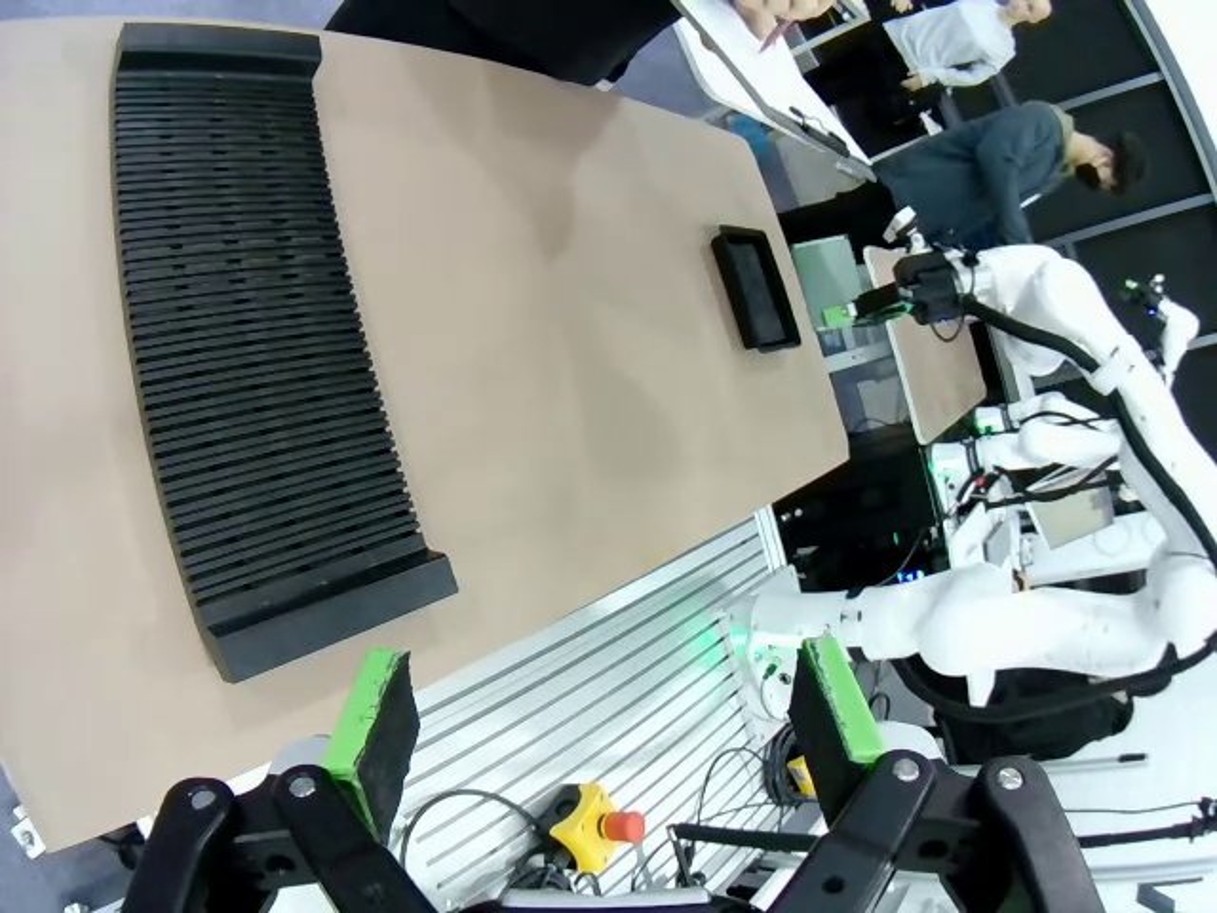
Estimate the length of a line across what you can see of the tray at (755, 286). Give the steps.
Physical size ≈ 18.8 cm
Edges: (734, 227), (774, 348)
Apparent size = sqrt((774 - 734)^2 + (348 - 227)^2) = 127 px
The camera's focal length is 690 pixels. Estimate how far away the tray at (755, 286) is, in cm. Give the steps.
Depth = focal length * physical size / apparent size = 690 * 18.8 / 127 = 102.1 cm
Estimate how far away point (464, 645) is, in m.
0.533
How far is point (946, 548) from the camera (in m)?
1.941
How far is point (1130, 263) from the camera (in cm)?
349.4
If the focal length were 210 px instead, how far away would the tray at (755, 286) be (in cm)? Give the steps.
Depth = focal length * physical size / apparent size = 210 * 18.8 / 127 = 31.1 cm
